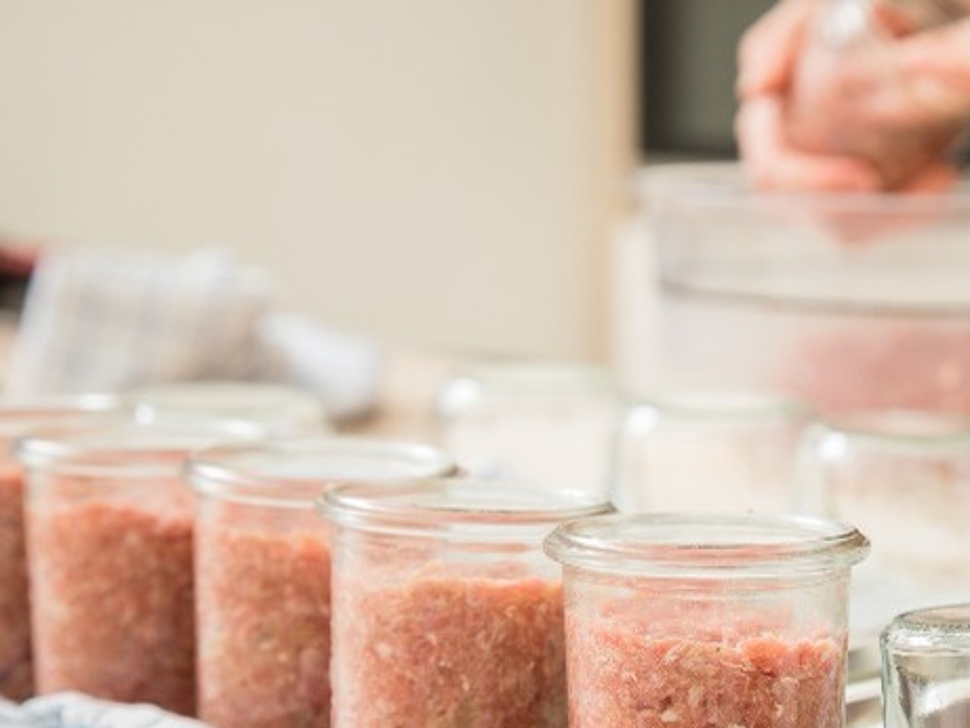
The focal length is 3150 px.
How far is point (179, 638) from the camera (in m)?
1.171
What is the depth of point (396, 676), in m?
1.061
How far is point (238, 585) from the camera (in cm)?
111.6
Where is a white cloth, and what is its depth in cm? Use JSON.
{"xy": [177, 331], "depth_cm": 169.3}
